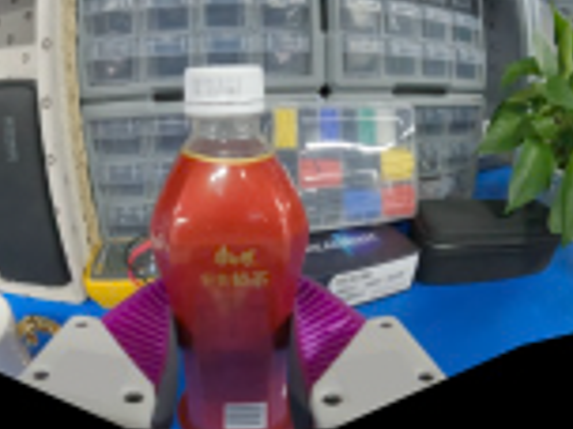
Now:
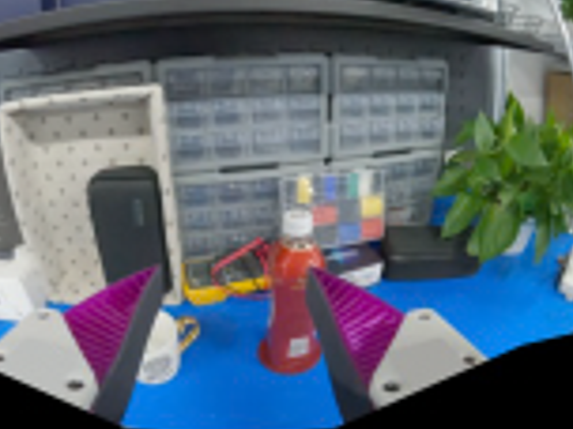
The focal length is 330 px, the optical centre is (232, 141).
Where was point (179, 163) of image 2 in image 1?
[95, 84]
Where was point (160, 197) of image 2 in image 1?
[38, 113]
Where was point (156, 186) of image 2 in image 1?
[35, 96]
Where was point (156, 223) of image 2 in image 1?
[36, 159]
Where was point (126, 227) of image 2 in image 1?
out of view
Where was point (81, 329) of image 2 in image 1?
on the gripper
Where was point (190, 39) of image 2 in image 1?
out of view
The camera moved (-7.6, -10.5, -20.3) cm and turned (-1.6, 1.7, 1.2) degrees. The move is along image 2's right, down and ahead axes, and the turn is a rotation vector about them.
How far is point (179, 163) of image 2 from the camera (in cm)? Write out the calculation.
Same point in image 1: (95, 84)
Lens distortion: too large to triangulate
Depth ~ 53.5 cm
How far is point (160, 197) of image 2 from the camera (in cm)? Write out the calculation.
Same point in image 1: (38, 113)
Lens distortion: too large to triangulate
Depth ~ 46.0 cm
